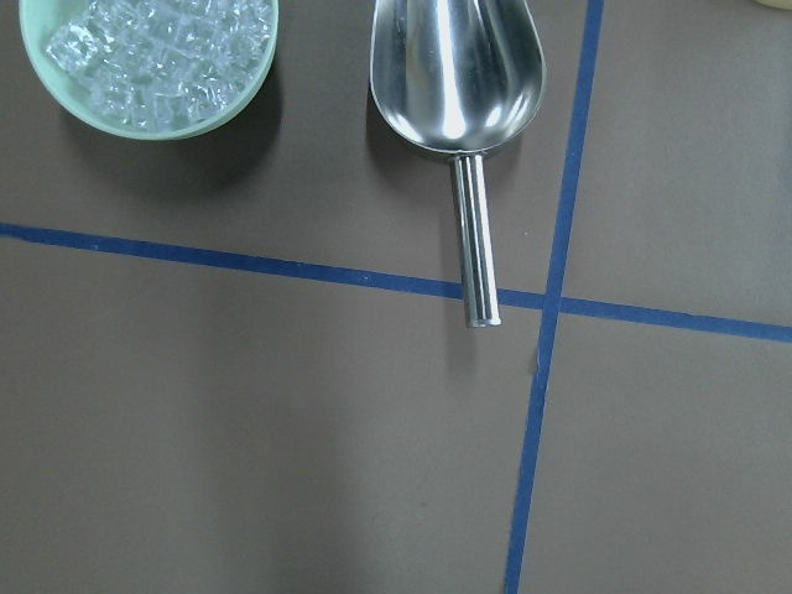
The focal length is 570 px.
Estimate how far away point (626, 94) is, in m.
0.360
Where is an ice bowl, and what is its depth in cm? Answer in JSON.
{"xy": [149, 62], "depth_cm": 31.9}
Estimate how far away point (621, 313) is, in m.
0.364
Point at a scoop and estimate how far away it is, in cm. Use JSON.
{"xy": [460, 87], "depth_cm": 33.4}
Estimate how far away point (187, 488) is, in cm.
36.3
